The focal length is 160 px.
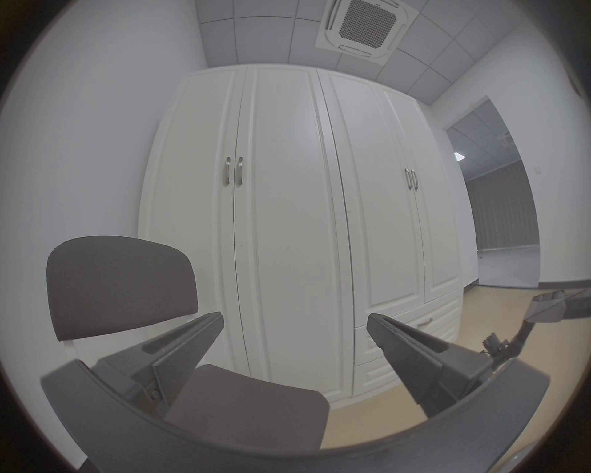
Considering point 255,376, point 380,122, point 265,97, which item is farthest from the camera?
point 380,122

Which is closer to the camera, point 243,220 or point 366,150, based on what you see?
point 243,220

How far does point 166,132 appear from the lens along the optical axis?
1.647 feet

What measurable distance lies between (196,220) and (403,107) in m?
1.325

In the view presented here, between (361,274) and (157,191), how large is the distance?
834mm

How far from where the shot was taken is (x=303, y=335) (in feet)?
1.647

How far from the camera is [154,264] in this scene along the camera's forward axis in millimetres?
311

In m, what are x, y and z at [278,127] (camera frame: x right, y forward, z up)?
(-0.069, 0.573, 0.448)

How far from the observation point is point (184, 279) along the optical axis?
382 mm

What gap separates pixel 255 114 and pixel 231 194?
378 millimetres

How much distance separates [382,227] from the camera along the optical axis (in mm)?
592

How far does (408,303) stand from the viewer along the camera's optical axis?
0.578 metres

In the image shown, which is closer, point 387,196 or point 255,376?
point 255,376

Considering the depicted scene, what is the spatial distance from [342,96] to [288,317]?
3.449ft

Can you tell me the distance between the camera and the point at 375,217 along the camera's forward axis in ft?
1.940

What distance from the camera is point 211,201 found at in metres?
0.505

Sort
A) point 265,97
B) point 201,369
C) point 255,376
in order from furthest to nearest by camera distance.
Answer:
point 265,97 > point 255,376 > point 201,369

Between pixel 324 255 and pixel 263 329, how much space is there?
0.326 m

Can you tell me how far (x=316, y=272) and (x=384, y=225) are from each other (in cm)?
33.8

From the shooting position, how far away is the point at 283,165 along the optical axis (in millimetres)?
557

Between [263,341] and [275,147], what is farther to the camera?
[275,147]

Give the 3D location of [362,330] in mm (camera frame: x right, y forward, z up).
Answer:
(259, 533, -360)

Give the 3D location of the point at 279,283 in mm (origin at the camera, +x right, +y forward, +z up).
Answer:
(-50, 511, -153)
